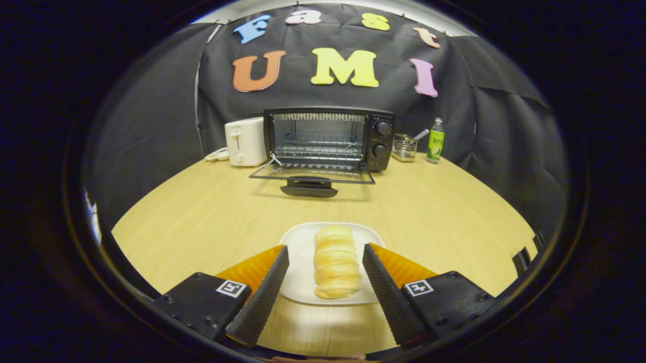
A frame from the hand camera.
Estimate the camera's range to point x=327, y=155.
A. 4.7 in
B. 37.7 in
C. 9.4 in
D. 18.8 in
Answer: D
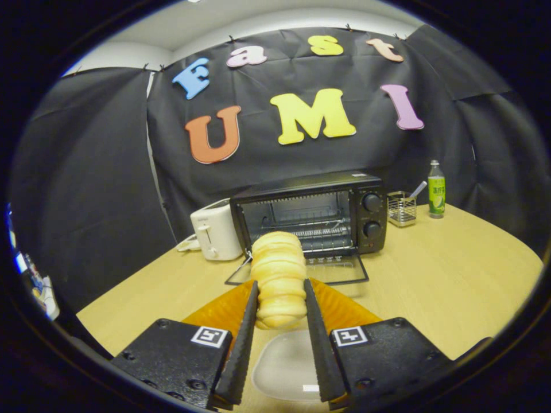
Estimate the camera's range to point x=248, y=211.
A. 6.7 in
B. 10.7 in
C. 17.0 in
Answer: C
